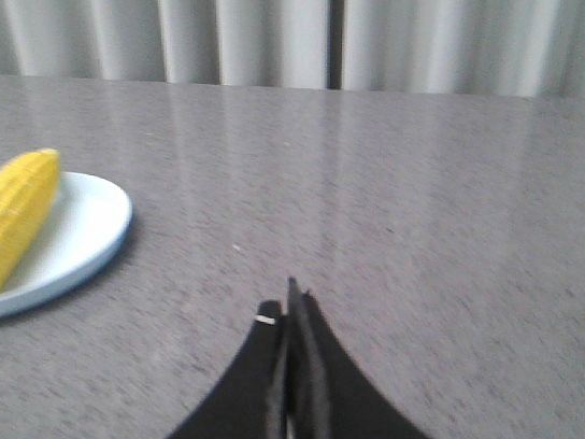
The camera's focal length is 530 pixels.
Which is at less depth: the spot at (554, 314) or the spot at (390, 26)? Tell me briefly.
The spot at (554, 314), it seems.
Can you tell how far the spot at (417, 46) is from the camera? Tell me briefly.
70.4 centimeters from the camera.
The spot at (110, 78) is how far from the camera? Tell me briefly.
Roughly 79.3 centimeters from the viewpoint.
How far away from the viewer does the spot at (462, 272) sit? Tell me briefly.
Depth: 36.4 centimeters.
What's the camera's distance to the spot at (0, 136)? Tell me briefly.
59.6 centimeters from the camera.
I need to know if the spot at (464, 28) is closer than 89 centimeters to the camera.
Yes
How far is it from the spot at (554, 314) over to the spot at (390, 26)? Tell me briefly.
About 49.0 centimeters apart.
